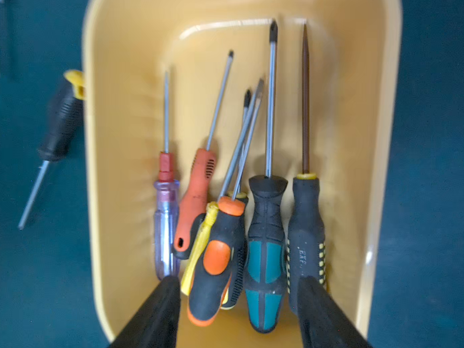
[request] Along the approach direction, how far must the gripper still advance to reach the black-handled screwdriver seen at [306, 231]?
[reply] 6.0 cm.
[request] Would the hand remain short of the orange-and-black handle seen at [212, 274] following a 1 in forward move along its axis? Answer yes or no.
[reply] Yes.
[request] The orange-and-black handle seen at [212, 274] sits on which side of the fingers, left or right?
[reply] Left.
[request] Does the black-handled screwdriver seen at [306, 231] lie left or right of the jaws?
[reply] Right.
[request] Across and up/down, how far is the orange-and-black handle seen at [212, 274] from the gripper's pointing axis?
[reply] Left 1.6 cm and down 4.7 cm.
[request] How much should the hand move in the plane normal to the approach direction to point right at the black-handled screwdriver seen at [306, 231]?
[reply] Right 4.9 cm and down 2.2 cm.
